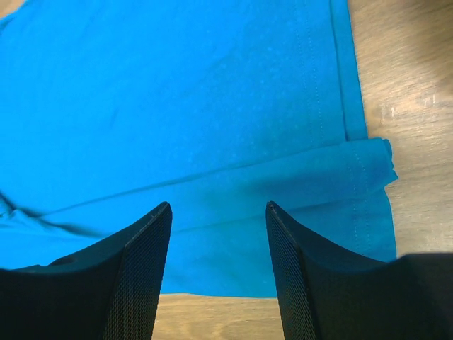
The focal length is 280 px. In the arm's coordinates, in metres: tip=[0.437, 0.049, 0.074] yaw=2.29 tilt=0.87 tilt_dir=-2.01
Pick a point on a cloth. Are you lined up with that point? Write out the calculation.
Cloth: pixel (216, 109)
Going straight down, the gripper lands at: (253, 191)
Gap right in the image ≈ -0.027 m
Gap up in the image ≈ 0.059 m
Image right, in the arm's axes = (cos(yaw), sin(yaw)) = (cos(2.29), sin(2.29)) = (-0.659, 0.752)
Image up, in the arm's axes = (-sin(yaw), cos(yaw)) = (-0.752, -0.659)
Move = gap right × image right + gap up × image up = -0.027 × (-0.659, 0.752) + 0.059 × (-0.752, -0.659) = (-0.027, -0.059) m
Goal = tip + move = (0.437, 0.049) + (-0.027, -0.059) = (0.410, -0.010) m
Length of the move = √((-0.027)² + (-0.059)²) = 0.065 m
Lined up (within 0.02 m)? 0.065 ≥ 0.02, so no
